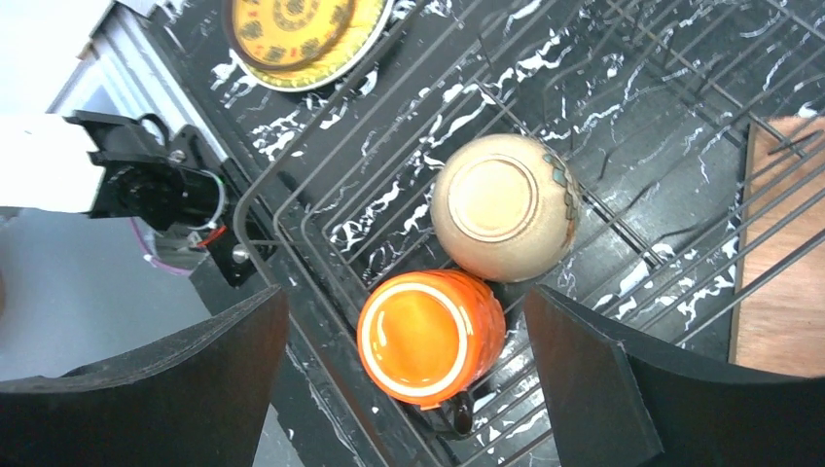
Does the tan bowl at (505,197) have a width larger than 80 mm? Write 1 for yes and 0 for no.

1

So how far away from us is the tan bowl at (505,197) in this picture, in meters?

0.273

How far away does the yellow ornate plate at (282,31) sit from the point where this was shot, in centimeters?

42.7

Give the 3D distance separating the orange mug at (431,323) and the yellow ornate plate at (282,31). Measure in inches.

13.5

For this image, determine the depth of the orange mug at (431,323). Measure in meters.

0.261

